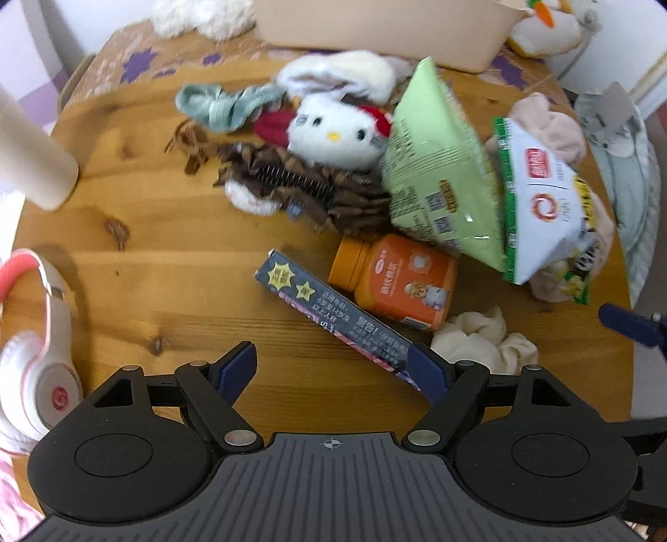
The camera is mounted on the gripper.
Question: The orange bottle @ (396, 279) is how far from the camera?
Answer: Approx. 19.6 cm

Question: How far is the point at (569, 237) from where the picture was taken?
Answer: Approx. 13.7 cm

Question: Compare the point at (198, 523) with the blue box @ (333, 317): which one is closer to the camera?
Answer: The point at (198, 523)

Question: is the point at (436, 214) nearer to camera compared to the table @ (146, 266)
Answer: Yes

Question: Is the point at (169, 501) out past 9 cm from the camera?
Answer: No

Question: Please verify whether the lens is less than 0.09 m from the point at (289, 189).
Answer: No

